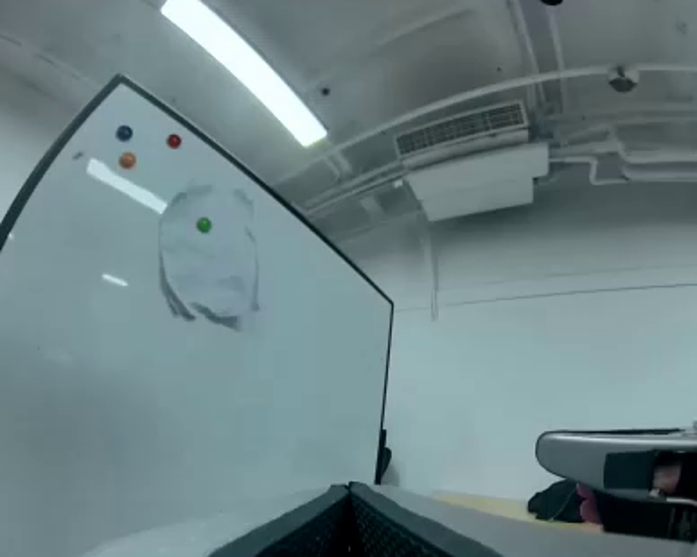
The actual distance between point (511, 309) and the whiteboard at (167, 412) is close to two thousand one hundred thirty-one millimetres.
The whiteboard at (167, 412) appears at a camera distance of three hundred ninety millimetres.
Of the two, point (511, 309) and point (376, 493), the one nearest the camera is point (376, 493).
Looking at point (521, 478) and point (500, 369), the one further back is point (500, 369).
The distance from the camera to point (236, 200) exceeds that to point (139, 302) by two hundred fourteen millimetres.
Point (376, 493) lies at a distance from point (521, 478) of about one thousand eight hundred ninety millimetres.
The distance from point (236, 200) to point (500, 369) is one thousand eight hundred fifty-five millimetres.
By my estimate, point (220, 349) is five hundred eighteen millimetres from the camera.
